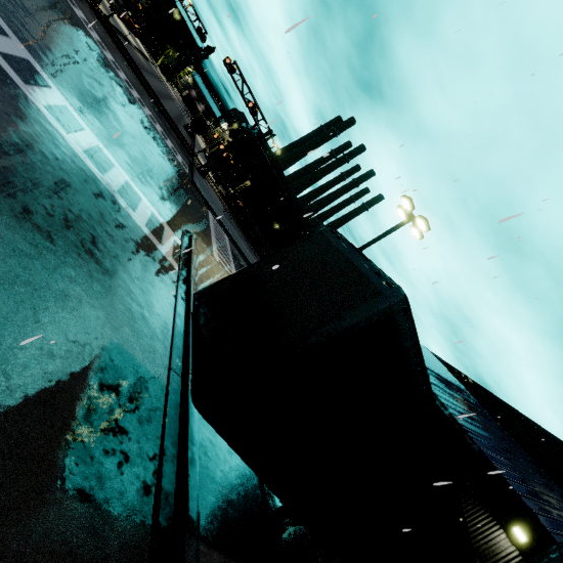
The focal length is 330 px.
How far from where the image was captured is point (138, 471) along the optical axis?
519 centimetres

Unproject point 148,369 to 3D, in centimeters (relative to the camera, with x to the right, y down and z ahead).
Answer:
(-271, 179, 692)

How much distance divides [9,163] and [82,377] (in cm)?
452

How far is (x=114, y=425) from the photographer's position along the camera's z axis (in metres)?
5.24

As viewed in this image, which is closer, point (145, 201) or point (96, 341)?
point (96, 341)

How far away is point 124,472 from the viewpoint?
194 inches

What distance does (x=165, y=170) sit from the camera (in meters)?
19.9

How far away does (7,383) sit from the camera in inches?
161

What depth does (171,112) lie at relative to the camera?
48107mm

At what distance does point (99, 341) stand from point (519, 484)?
1262 centimetres

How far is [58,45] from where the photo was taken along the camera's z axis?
13887 millimetres

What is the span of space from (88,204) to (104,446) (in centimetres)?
612

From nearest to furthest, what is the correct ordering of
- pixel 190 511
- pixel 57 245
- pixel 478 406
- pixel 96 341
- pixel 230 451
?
pixel 190 511, pixel 96 341, pixel 57 245, pixel 230 451, pixel 478 406

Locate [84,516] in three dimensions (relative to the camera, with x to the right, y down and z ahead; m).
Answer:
(-2.32, 2.77, 4.06)

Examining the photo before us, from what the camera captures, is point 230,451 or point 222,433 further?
point 230,451

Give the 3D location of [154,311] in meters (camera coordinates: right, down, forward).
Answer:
(-3.22, 0.75, 8.52)

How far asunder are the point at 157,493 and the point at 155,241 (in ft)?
26.8

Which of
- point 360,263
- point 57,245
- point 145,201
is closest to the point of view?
point 360,263

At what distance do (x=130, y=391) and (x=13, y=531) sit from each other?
2.71m

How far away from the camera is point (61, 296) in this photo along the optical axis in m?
5.75

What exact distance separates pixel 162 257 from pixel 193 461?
6.99 m

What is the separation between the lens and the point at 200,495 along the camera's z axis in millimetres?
5742

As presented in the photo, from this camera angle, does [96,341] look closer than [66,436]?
No
